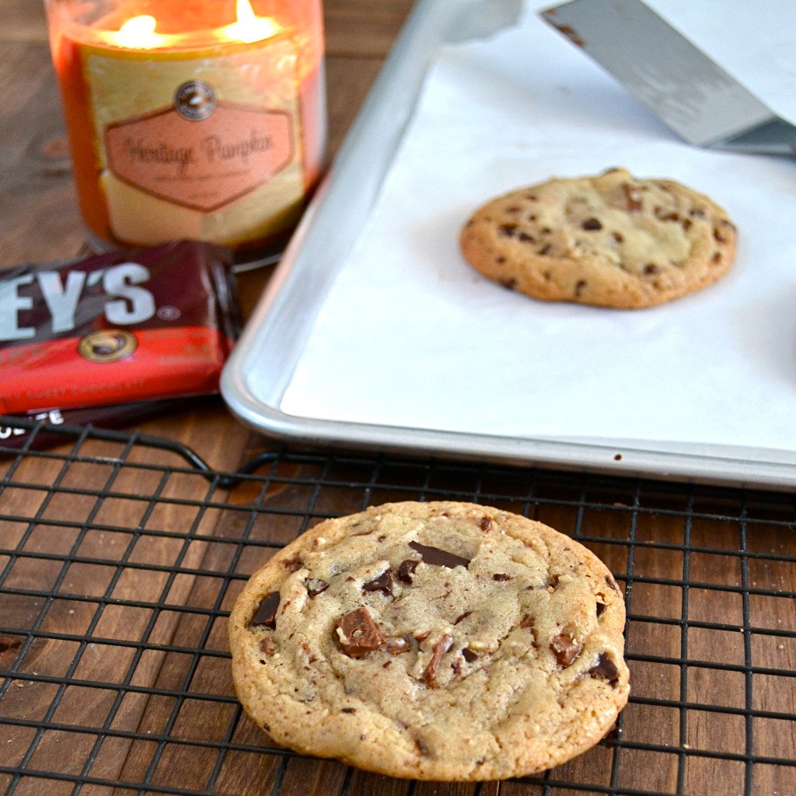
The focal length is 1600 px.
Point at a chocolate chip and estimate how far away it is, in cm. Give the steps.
Location: (438, 556)
Opposite edges: (409, 546), (466, 565)
Apparent span = √((466 − 409)² + (565 − 546)²) = 60 px
Actual span ≈ 1.6 cm
Depth = focal length × actual span ÷ apparent span = 1600 × 1.6 ÷ 60 = 42.7 cm
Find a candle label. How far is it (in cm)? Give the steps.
Location: (198, 139)
Opposite edges: (95, 128), (301, 152)
Apparent span = √((301 − 95)² + (152 − 128)²) = 207 px
Actual span ≈ 7.5 cm
Depth = focal length × actual span ÷ apparent span = 1600 × 7.5 ÷ 207 = 58.0 cm
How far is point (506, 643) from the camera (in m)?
0.407
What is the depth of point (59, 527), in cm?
48.3
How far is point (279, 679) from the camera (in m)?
0.402
